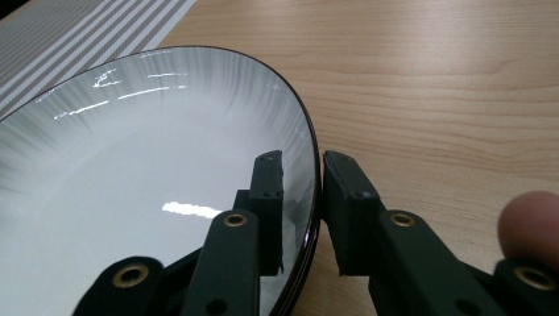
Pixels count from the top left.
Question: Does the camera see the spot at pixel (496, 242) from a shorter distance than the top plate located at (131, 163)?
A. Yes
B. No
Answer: A.

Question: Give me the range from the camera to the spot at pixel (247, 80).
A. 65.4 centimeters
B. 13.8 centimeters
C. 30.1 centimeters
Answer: B.

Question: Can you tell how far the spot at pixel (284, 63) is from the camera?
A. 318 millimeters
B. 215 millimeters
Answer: B.

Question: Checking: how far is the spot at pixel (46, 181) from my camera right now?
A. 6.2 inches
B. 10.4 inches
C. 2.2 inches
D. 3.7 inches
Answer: A.

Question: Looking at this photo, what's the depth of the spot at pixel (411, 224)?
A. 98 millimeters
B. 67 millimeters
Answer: B.

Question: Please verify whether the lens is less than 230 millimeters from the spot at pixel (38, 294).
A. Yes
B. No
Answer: A.

